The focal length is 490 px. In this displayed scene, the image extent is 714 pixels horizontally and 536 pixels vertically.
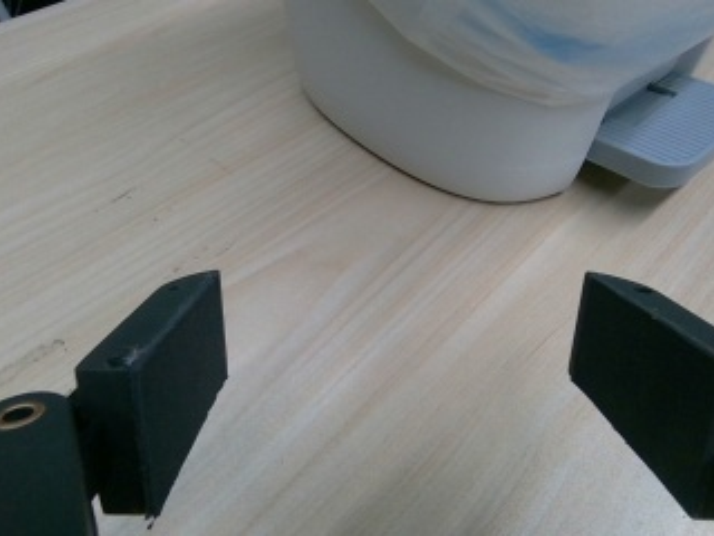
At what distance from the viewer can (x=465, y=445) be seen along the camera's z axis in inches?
5.73

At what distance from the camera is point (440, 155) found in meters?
0.199

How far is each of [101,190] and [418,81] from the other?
0.156 metres

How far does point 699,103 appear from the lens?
0.656 ft

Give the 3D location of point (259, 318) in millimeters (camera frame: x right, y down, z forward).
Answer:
(-36, 18, 178)

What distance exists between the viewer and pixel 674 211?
203 millimetres

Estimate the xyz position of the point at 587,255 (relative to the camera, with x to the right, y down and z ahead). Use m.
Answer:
(0.091, -0.005, 0.189)

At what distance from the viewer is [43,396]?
6.6 centimetres

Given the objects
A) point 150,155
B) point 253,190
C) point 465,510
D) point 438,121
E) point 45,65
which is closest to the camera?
point 465,510

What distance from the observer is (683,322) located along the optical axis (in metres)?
0.074

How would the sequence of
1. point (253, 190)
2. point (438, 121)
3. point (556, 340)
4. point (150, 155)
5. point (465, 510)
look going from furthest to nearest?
point (150, 155)
point (253, 190)
point (438, 121)
point (556, 340)
point (465, 510)

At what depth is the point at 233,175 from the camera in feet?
0.759

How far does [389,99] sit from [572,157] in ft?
0.250

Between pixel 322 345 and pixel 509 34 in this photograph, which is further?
pixel 322 345

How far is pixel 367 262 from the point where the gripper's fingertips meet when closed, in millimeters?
80

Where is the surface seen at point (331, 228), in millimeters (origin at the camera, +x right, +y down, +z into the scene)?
(-11, -17, 206)

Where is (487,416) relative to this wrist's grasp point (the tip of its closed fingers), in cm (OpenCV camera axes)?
(3.1, 3.9, 3.7)

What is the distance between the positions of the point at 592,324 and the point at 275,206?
153mm

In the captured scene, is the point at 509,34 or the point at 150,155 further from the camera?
the point at 150,155

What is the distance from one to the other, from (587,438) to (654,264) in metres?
0.081

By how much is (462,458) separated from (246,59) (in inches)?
10.55

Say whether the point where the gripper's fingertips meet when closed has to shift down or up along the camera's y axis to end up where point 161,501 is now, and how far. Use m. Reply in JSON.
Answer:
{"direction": "down", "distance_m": 0.027}

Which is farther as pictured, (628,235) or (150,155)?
(150,155)

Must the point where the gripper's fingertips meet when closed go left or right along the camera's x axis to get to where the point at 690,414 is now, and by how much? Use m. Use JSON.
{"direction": "right", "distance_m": 0.039}

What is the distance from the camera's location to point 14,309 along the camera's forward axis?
0.186 m

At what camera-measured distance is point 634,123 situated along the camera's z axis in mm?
194

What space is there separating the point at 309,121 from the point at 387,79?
7.6 cm
